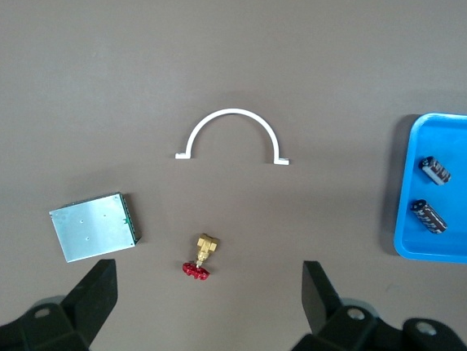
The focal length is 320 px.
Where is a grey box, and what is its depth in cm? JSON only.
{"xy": [94, 226], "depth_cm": 55.4}
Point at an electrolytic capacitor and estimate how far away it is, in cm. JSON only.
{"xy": [433, 222], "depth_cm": 55.2}
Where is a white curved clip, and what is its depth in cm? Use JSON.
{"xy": [182, 155], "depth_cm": 54.9}
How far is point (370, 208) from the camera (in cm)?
58.4
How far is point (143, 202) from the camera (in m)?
0.58
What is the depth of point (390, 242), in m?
0.59
